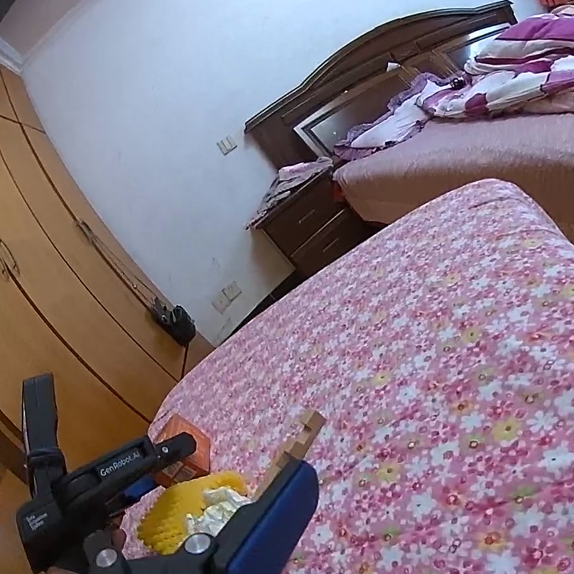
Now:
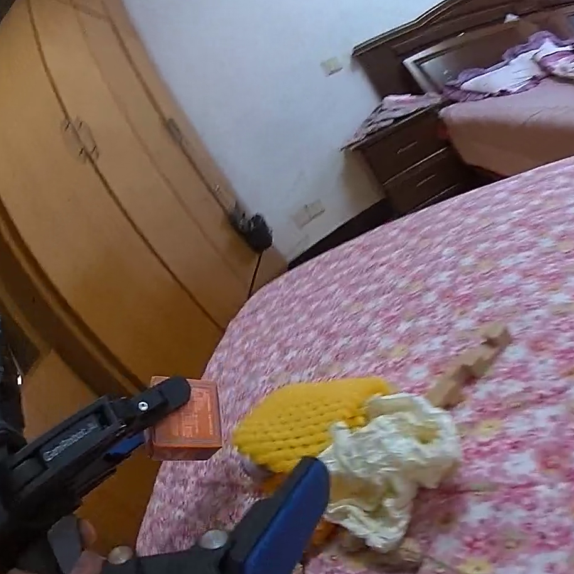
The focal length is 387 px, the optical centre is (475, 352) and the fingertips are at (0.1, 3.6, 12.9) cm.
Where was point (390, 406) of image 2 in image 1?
[216, 498]
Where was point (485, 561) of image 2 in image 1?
out of view
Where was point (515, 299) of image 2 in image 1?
[332, 380]
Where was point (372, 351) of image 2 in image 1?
[236, 444]
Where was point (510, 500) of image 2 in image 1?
[316, 566]
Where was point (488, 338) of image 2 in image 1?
[304, 424]
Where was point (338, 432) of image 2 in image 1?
[188, 521]
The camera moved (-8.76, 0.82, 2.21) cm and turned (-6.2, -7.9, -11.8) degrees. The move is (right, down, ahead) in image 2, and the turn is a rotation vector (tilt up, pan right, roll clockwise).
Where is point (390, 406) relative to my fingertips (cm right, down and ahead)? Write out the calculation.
In image 1: (216, 498)
Lens distortion: too large to triangulate
Depth ≈ 15.8 cm
Right of the camera = (x - centre x) · depth / focal length = (390 - 475) · 15.8 / 387 = -3.5 cm
Down from the camera = (y - centre y) · depth / focal length = (406 - 352) · 15.8 / 387 = 2.2 cm
From the fingertips = (right, down, depth) - fingertips = (-3.5, 2.2, 15.8) - (0.1, 3.6, 12.9) = (-3.6, -1.4, 2.9) cm
Between the fingers? no
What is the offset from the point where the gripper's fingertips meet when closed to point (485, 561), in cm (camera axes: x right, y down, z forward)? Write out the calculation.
In image 1: out of view, so can't triangulate
Depth ≈ 13.9 cm
Right of the camera ≈ 0.4 cm
Down from the camera ≈ 8.4 cm
From the fingertips = (right, down, depth) - fingertips = (0.4, 8.4, 13.9) - (0.1, 3.6, 12.9) = (0.3, 4.8, 1.0) cm
Between the fingers? no
